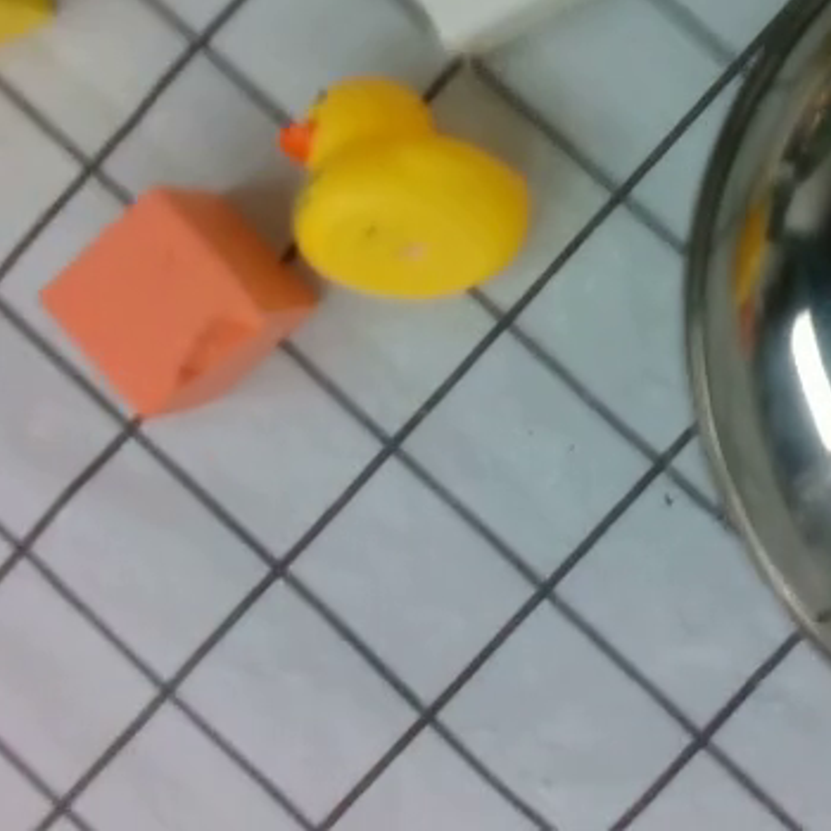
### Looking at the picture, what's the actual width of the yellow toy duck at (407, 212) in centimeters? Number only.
5

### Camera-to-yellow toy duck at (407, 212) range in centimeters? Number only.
30

